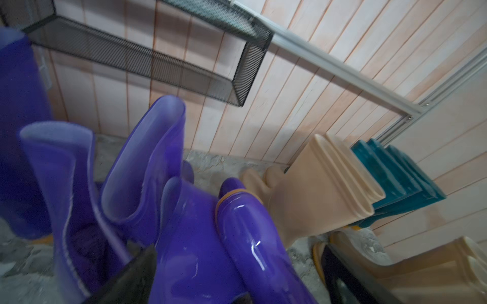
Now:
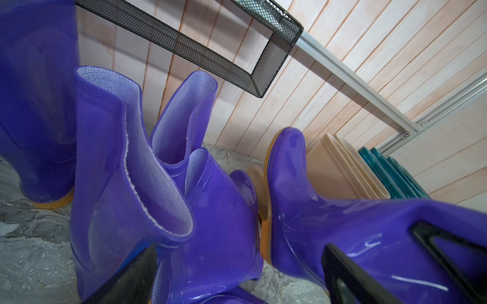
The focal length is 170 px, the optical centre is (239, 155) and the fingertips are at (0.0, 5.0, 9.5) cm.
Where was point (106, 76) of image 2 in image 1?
[57, 128]
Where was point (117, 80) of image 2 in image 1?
[69, 129]
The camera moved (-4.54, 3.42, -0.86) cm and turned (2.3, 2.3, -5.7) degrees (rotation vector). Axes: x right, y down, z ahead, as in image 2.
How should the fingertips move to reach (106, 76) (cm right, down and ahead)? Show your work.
Match in image 1: (57, 128)
Lens distortion: small
Without the rotation = (57, 128) rotated by (-2.3, -2.3, 5.7) degrees = (47, 115)
Disparity in x = 47 - 106 = -59 px
Pixels from centre = 47 - 239 = -192 px
Depth = (focal length * move right - pixels from centre * move ahead) / disparity = (170 * (-4.54) - (-192) * (-0.86)) / (-59) = (-771.8 - 165.12) / (-59) = -936.92 / (-59) = 15.9 cm
Right of the camera: about -12.4 cm
Down from the camera: about -6.9 cm
Offset = (right, down, depth) - fingertips = (-12.4, -6.9, 15.9) - (0.0, 5.0, 9.5) = (-12.4, -11.9, 6.4) cm
Between the fingers? no
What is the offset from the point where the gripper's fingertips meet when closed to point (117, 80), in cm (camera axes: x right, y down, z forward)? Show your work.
Match in image 1: (69, 129)
Lens distortion: small
Without the rotation = (69, 129) rotated by (-2.3, -2.3, 5.7) degrees = (59, 117)
Disparity in x = 59 - 117 = -58 px
Pixels from centre = 59 - 239 = -180 px
Depth = (focal length * move right - pixels from centre * move ahead) / disparity = (170 * (-4.54) - (-180) * (-0.86)) / (-58) = (-771.8 - 154.8) / (-58) = -926.6 / (-58) = 16.0 cm
Right of the camera: about -11.4 cm
Down from the camera: about -6.6 cm
Offset = (right, down, depth) - fingertips = (-11.4, -6.6, 16.0) - (0.0, 5.0, 9.5) = (-11.4, -11.6, 6.5) cm
Between the fingers? no
